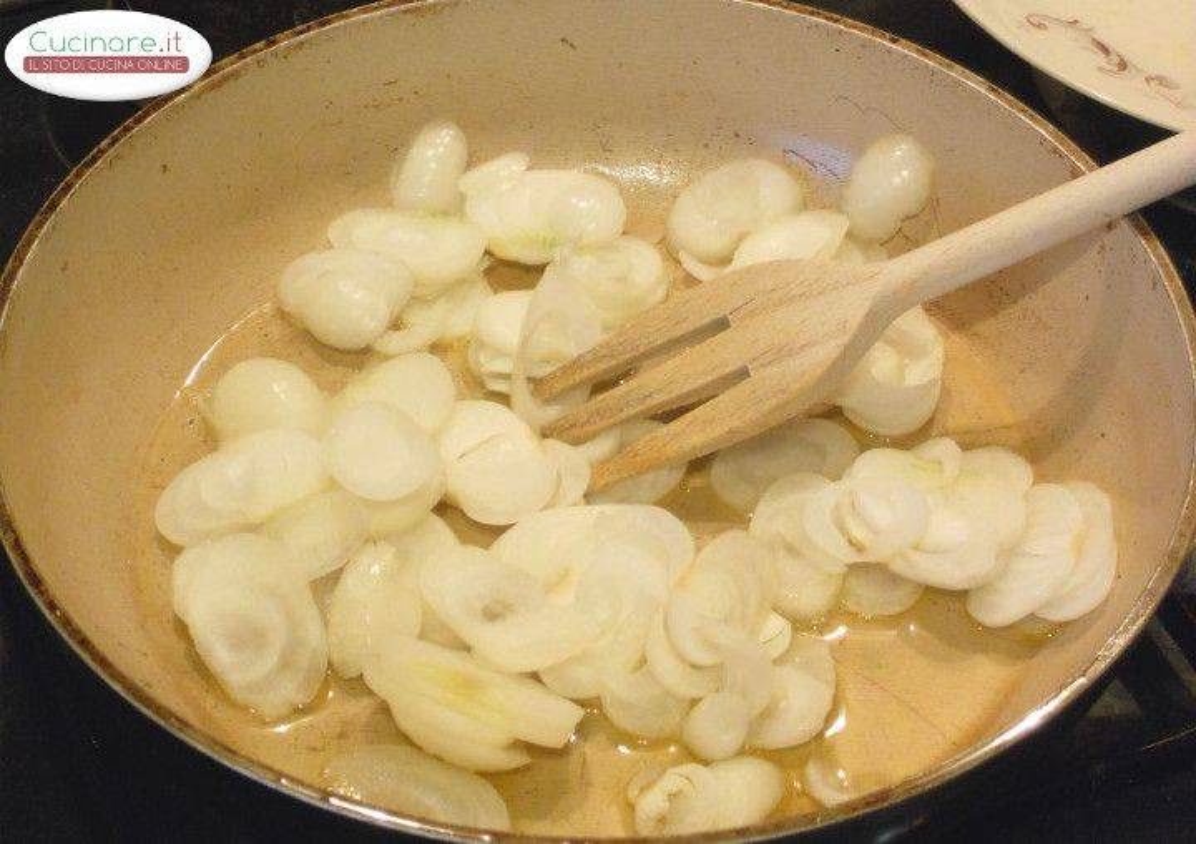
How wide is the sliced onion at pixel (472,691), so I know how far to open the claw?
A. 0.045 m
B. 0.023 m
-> B.
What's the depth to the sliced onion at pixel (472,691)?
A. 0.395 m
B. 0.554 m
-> A.
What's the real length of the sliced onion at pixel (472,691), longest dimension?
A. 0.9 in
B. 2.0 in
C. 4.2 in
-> B.
